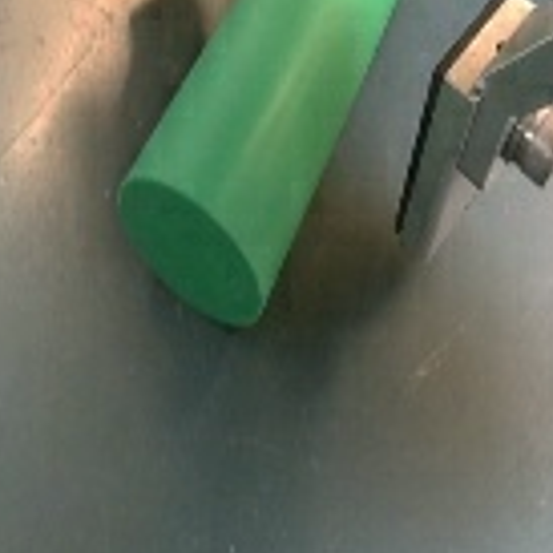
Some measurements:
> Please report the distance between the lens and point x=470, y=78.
about 4.3 in
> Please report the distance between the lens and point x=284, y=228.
about 4.6 in
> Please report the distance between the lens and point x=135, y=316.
about 5.2 in
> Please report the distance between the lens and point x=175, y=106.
about 4.7 in
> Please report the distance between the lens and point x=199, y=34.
about 6.4 in
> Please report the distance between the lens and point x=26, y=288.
about 5.2 in
